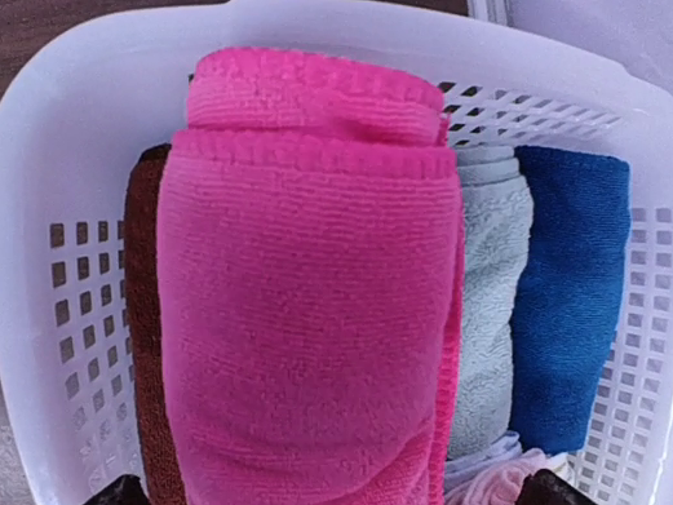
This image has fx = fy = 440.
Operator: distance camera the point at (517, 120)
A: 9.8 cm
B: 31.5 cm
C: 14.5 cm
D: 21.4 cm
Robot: C
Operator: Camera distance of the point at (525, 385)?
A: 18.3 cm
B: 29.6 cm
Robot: A
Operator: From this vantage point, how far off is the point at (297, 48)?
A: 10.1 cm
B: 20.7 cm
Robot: A
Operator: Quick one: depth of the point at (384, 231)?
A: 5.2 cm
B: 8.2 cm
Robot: B
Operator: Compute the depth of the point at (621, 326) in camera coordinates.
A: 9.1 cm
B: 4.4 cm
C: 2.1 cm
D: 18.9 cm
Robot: D
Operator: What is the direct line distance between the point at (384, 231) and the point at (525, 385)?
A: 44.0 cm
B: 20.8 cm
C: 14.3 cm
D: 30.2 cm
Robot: C
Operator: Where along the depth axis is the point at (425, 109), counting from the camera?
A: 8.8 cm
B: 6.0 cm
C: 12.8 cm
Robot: A
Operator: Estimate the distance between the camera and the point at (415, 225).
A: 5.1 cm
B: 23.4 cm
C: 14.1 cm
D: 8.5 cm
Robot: D
